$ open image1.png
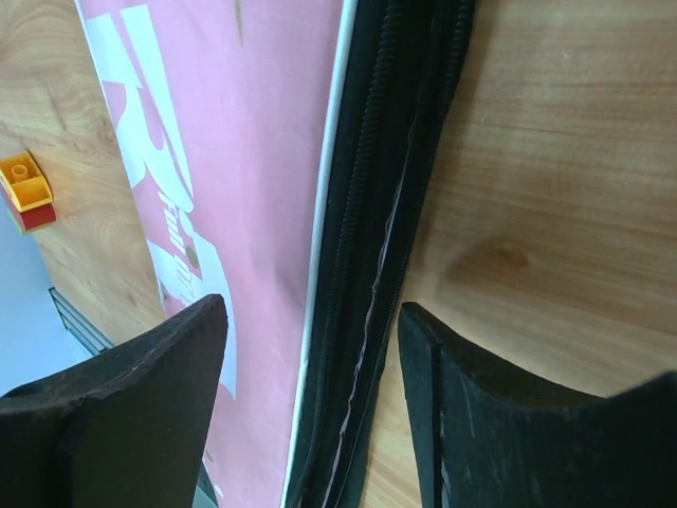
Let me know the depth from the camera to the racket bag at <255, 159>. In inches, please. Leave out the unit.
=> 5.5
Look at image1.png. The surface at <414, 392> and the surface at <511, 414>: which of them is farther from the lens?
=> surface at <414, 392>
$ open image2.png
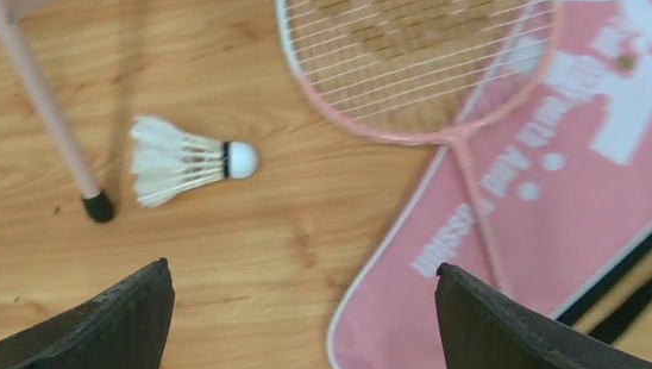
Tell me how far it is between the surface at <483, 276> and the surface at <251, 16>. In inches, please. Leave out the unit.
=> 10.6
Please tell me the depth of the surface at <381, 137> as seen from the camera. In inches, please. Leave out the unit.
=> 14.1
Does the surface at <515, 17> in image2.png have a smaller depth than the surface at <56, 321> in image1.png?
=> yes
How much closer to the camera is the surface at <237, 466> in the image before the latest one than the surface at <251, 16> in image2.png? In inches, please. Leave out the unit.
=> 5.6
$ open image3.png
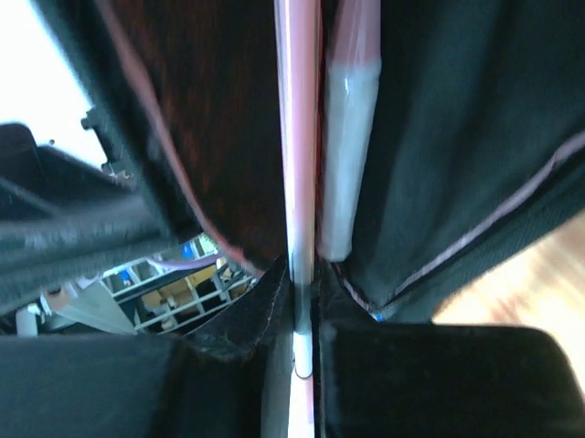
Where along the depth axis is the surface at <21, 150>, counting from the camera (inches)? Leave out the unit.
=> 5.8
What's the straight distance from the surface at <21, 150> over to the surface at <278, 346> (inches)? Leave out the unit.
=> 5.2
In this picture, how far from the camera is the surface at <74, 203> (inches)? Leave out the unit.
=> 5.0
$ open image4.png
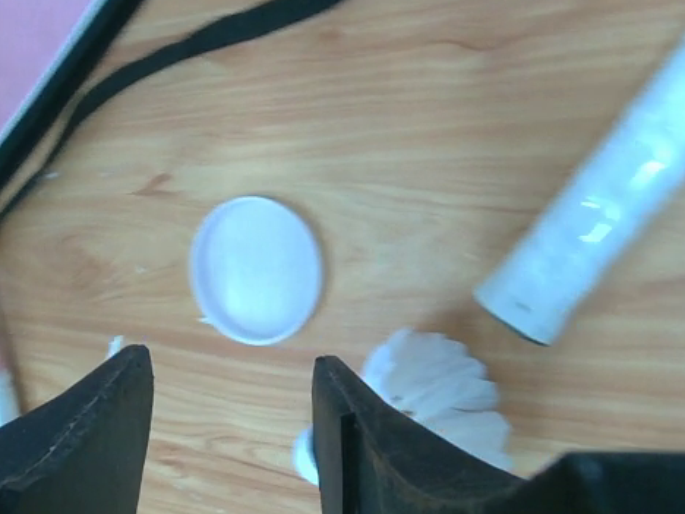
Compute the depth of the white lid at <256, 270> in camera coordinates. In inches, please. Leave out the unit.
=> 11.1
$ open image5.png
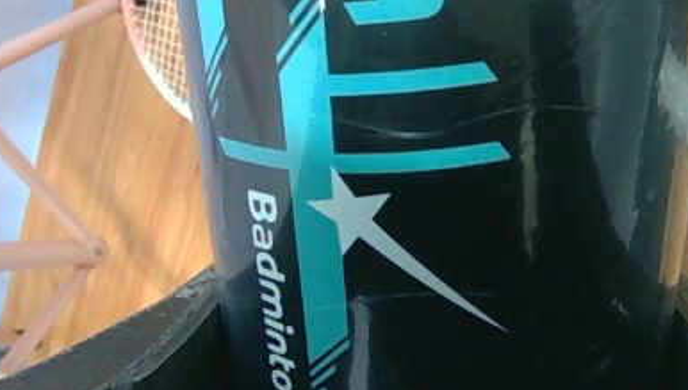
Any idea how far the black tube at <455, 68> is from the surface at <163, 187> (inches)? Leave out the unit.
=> 20.7
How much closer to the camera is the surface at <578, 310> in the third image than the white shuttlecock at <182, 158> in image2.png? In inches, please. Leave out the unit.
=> 8.5
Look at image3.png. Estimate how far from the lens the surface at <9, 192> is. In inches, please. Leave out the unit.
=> 5.0
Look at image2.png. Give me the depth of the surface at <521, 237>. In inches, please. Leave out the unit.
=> 13.2
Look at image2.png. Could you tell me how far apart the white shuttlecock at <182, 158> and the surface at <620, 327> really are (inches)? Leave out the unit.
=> 12.0
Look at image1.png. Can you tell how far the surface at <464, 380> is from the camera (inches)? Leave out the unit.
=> 3.2
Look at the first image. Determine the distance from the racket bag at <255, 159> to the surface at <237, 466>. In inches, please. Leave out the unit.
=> 8.4
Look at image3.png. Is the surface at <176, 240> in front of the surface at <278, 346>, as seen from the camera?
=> no
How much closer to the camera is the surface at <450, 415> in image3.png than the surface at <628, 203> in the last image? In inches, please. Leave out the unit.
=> 1.9
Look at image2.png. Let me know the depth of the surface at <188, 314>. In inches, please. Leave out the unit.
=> 14.3
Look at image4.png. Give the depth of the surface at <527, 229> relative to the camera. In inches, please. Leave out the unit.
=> 9.4
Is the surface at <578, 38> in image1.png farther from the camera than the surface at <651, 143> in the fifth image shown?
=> yes
